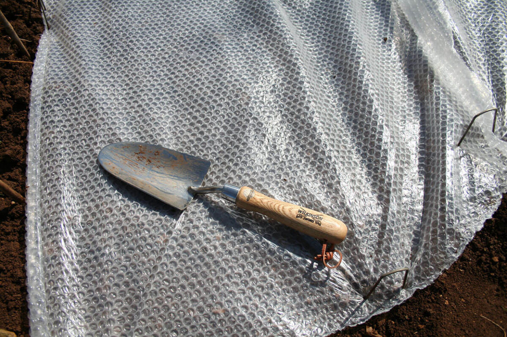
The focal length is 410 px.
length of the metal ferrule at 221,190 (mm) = 63
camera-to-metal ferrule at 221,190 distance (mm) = 519
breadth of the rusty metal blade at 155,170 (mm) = 66
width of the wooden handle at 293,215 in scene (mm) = 26
